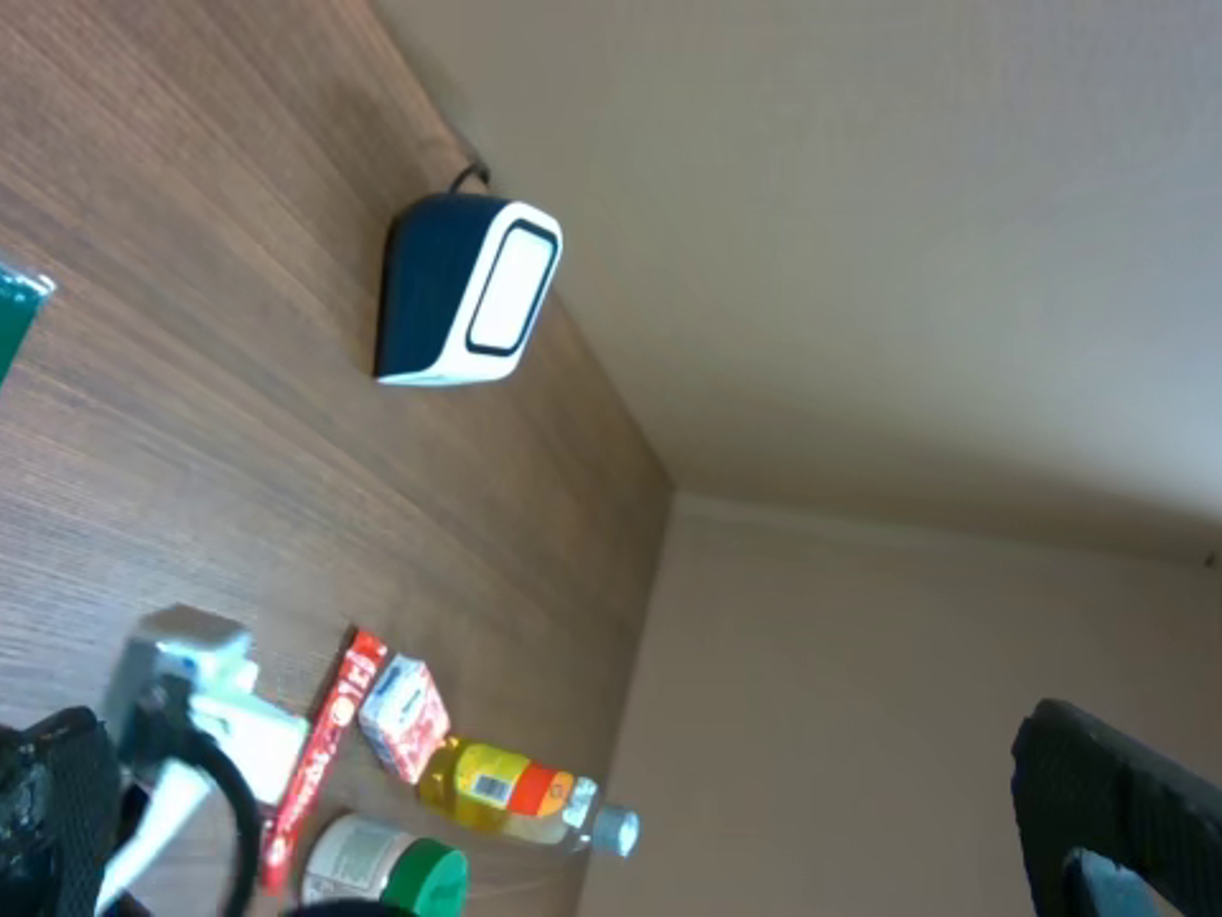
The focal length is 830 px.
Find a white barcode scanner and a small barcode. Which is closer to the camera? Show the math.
White barcode scanner: pixel (472, 245), depth ~ 46.4 cm
Small barcode: pixel (490, 788), depth ~ 60.7 cm
Comparison: 46.4 < 60.7
Answer: white barcode scanner
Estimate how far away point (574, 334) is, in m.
0.776
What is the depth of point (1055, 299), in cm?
55.3
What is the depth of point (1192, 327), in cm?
54.0
